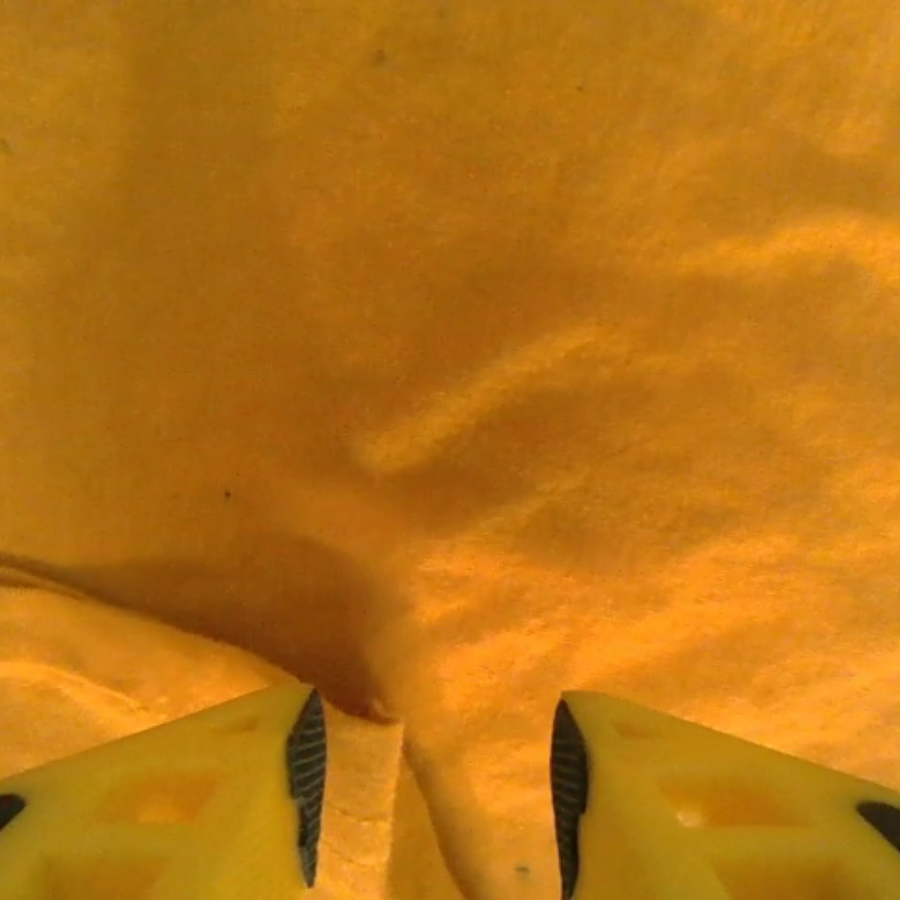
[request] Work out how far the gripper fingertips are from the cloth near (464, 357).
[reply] 5.0 cm
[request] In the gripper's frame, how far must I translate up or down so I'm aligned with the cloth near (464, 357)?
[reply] up: 3.8 cm
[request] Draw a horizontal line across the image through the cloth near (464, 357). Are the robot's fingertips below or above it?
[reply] below
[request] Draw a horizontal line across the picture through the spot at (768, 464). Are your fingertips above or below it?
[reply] below
